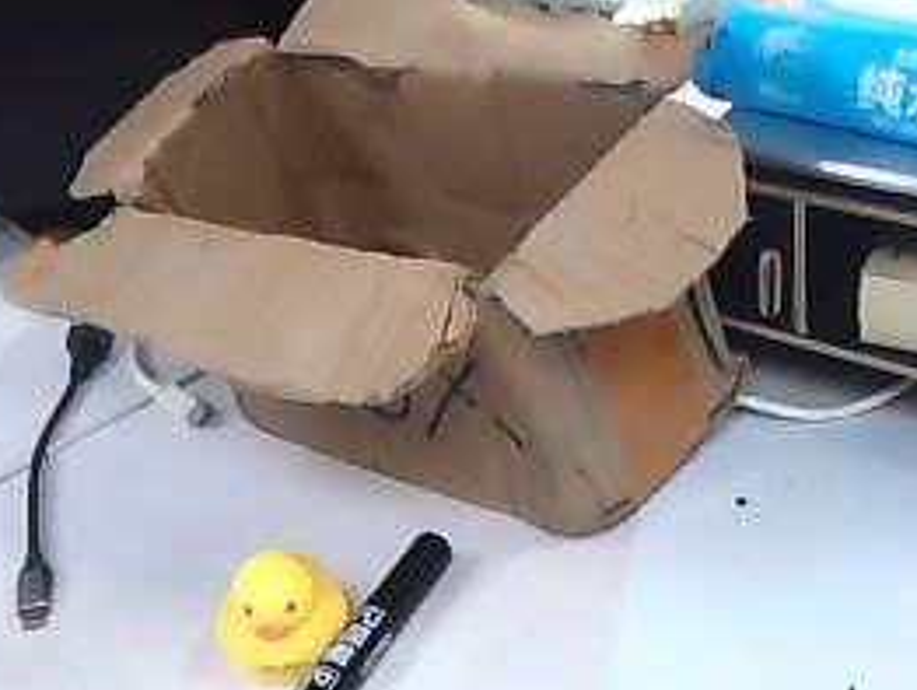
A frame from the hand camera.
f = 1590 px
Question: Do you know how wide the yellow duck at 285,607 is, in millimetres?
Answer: Probably around 40 mm.

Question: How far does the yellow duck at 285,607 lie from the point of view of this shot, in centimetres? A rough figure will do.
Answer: It's about 54 cm away.

